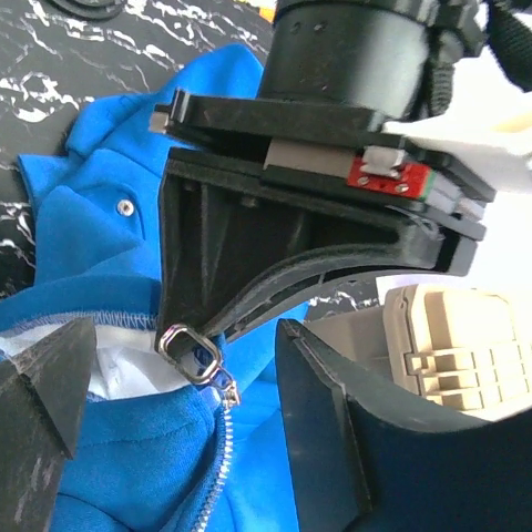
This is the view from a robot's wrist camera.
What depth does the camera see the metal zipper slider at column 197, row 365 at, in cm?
Close to 18.6 cm.
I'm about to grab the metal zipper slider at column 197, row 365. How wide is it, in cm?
Looks like 1.7 cm.
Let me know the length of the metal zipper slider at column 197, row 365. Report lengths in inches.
It's about 1.6 in long.
